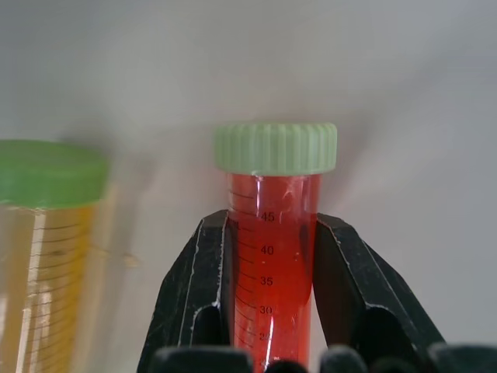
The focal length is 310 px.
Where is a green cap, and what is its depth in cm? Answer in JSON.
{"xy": [265, 149], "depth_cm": 7.7}
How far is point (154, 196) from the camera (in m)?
0.12
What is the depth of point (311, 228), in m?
0.09
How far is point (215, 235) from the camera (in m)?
0.08
